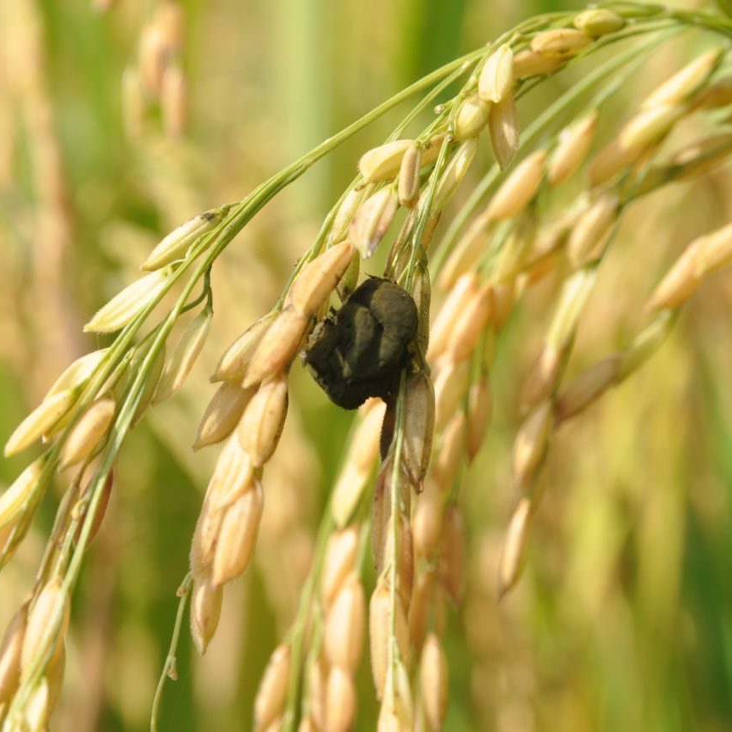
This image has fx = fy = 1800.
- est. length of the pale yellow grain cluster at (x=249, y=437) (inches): 1.1
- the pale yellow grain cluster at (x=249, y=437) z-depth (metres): 0.115
